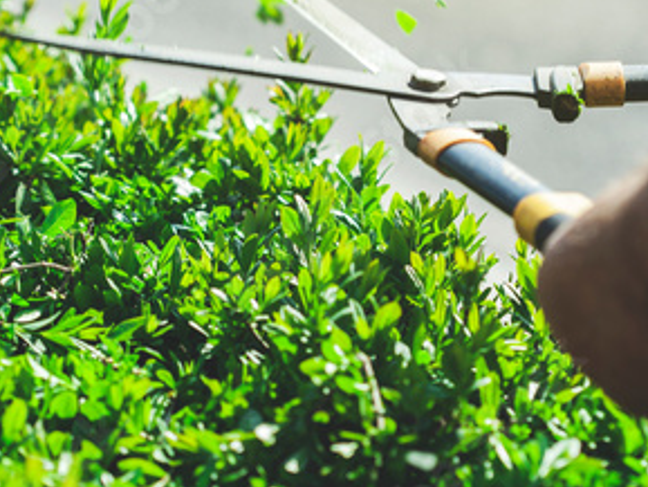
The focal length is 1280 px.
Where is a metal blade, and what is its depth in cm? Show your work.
Location: (243, 68)
Edges: (1, 32), (454, 95)
Size in the image = √((454 - 1)² + (95 - 32)²) = 457 px
Real size ≈ 24.4 cm
Depth = focal length · real size / size in the image = 1280 · 24.4 / 457 = 68.3 cm
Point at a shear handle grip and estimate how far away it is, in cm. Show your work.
Location: (501, 182)
Edges: (424, 135), (563, 223)
Size in the image = √((563 - 424)² + (223 - 135)²) = 165 px
Real size ≈ 7.1 cm
Depth = focal length · real size / size in the image = 1280 · 7.1 / 165 = 55.1 cm
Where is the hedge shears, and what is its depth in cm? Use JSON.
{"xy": [445, 90], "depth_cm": 68.3}
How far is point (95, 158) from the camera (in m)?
0.734
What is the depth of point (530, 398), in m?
0.552
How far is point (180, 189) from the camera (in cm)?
69.6
